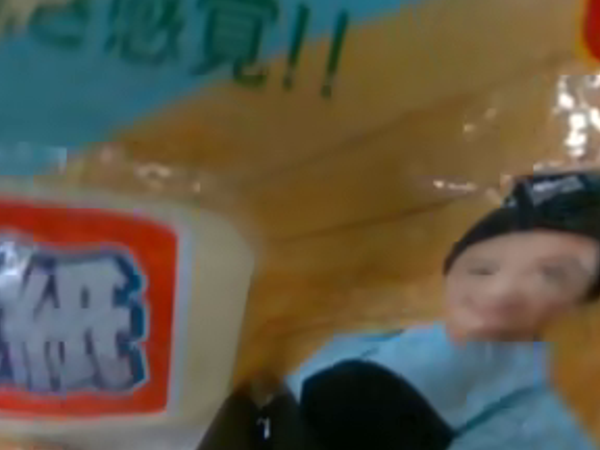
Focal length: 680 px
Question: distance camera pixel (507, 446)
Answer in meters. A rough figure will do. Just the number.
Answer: 0.10

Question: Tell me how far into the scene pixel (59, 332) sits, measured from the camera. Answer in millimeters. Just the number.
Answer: 98

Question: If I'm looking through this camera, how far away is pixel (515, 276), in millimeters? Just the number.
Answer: 94

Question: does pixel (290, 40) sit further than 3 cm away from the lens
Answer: yes

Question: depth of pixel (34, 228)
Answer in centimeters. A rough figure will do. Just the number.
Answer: 9

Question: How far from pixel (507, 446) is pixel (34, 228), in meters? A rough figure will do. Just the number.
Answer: 0.07

